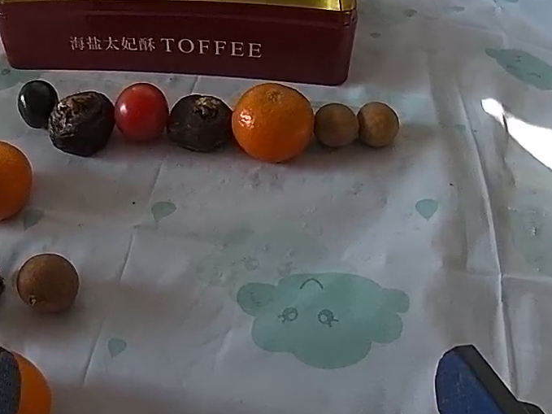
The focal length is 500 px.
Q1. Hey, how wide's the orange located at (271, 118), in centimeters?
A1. 4.0cm

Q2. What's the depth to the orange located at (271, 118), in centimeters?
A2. 23.8cm

